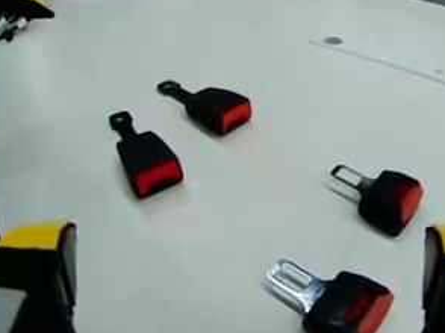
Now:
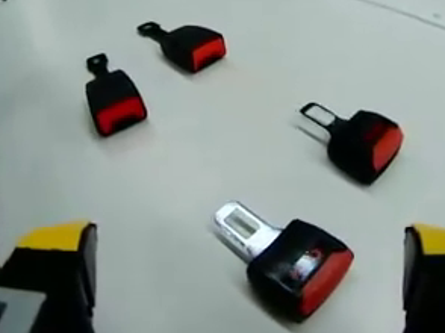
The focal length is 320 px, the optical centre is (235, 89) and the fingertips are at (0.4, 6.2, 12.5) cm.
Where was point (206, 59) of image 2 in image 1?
[234, 122]
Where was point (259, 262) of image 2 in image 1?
[314, 311]
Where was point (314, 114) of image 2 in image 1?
[343, 175]
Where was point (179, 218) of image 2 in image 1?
[228, 277]
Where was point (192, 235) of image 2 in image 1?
[243, 292]
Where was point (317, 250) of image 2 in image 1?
[364, 296]
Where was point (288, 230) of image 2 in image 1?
[336, 281]
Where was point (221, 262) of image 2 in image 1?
[275, 315]
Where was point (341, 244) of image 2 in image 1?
[383, 288]
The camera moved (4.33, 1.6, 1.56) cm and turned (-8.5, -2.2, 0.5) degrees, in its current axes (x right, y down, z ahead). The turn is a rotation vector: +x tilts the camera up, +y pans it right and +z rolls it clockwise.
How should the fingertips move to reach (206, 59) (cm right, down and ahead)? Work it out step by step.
In image 1: (234, 122)
Lens distortion: small
Without the rotation = (234, 122) rotated by (8.5, 2.2, -0.5) degrees = (246, 74)
Shift in x = 246 - 206 = 40 px
Pixels from centre = 246 - 235 = 11 px
Depth = (focal length · move right - pixels from centre · move ahead) / shift = (320 · 4.33 - 11 · 1.56) / 40 = (1385.6 - 17.16) / 40 = 1368.44 / 40 = 34.2 cm
Right of the camera = (x - centre x) · depth / focal length = (206 - 235) · 34.2 / 320 = -3.1 cm
Down from the camera = (y - centre y) · depth / focal length = (59 - 89) · 34.2 / 320 = -3.2 cm
Offset = (right, down, depth) - fingertips = (-3.1, -3.2, 34.2) - (0.4, 6.2, 12.5) = (-3.5, -9.4, 21.7) cm
Between the fingers? no
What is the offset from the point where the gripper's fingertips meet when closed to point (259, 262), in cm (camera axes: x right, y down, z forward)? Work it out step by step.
In image 1: (314, 311)
Lens distortion: too large to triangulate
Depth by eye ≈ 15.7 cm
Right of the camera ≈ 1.3 cm
Down from the camera ≈ 9.5 cm
Offset = (right, down, depth) - fingertips = (1.3, 9.5, 15.7) - (0.4, 6.2, 12.5) = (0.9, 3.3, 3.2) cm
Between the fingers? no
